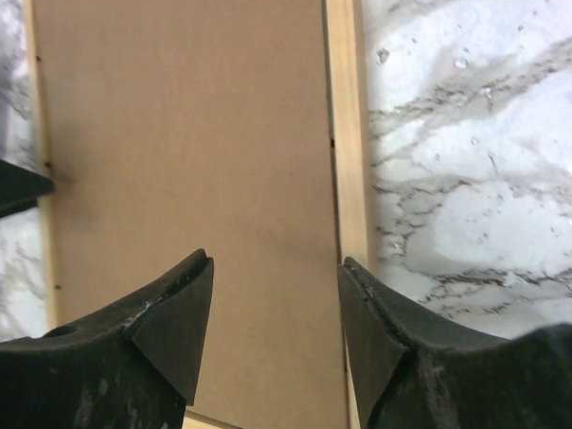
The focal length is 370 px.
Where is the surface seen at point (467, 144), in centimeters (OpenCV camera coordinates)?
(9.1, -3.5, 18.4)

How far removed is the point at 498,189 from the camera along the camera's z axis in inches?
7.02

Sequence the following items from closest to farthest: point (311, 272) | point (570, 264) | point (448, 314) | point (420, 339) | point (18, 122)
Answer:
1. point (420, 339)
2. point (570, 264)
3. point (448, 314)
4. point (311, 272)
5. point (18, 122)

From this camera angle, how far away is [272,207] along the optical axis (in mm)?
235

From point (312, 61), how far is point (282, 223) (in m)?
0.098

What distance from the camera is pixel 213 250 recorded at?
26.1 centimetres

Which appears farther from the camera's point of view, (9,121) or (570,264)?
(9,121)

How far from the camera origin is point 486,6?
0.582 feet

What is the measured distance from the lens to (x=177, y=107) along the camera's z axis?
0.271 meters

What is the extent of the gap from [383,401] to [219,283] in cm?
19.3

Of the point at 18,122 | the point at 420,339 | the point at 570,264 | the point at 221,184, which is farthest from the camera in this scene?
the point at 18,122

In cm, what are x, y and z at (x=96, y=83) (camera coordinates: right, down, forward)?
(-16.4, -11.3, 31.8)

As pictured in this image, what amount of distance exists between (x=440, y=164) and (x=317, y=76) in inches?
3.37

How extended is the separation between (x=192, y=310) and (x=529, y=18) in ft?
0.636

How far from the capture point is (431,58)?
0.191 metres

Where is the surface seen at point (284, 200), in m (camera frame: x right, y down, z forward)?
(-0.001, -0.009, 0.230)

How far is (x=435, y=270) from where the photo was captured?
0.639 feet

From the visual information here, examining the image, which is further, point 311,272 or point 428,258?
point 311,272

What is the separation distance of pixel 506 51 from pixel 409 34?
48 mm

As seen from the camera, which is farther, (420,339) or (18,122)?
(18,122)

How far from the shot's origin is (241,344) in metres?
0.251

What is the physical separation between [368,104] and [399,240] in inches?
3.06

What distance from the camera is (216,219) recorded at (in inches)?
10.15
